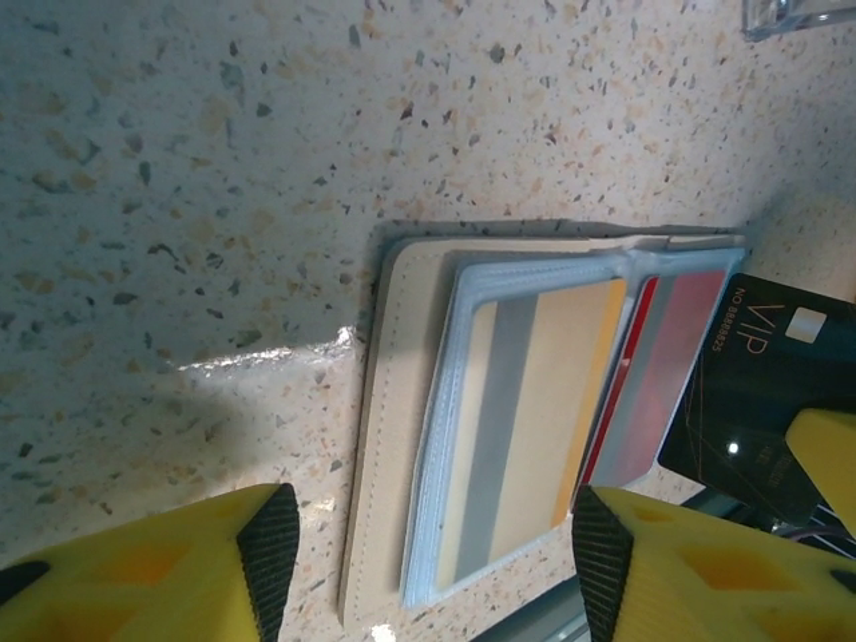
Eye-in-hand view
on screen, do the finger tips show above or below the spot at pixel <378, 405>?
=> Below
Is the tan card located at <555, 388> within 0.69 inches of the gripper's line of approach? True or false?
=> False
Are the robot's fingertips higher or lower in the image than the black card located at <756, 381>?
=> Lower
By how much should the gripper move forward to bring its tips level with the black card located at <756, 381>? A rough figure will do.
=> 4 inches
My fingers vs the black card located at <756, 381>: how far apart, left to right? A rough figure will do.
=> Right 5 inches
